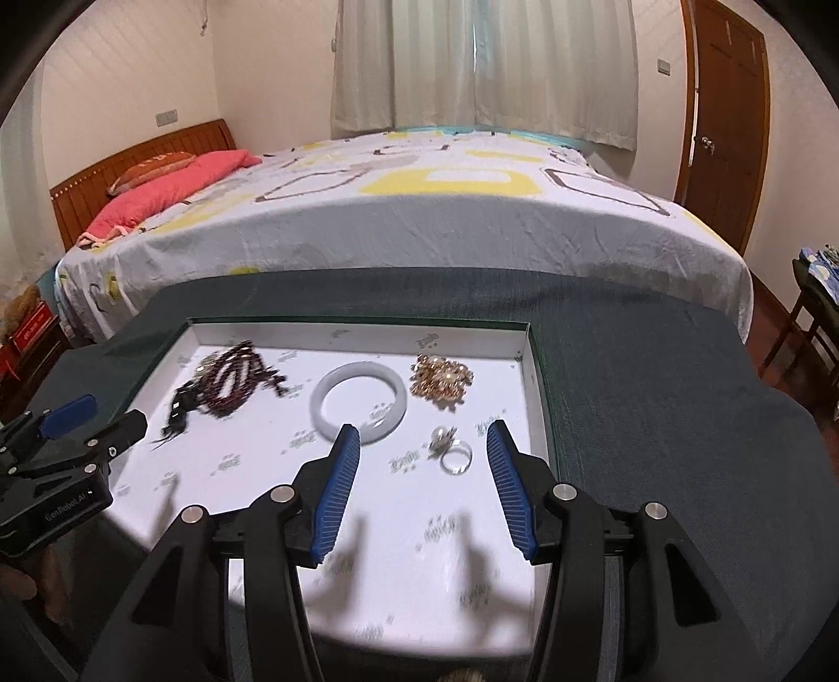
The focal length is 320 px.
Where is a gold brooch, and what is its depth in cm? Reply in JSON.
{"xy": [441, 380], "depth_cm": 21.6}
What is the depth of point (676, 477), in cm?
15.7
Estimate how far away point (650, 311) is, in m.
0.313
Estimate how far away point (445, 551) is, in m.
0.145
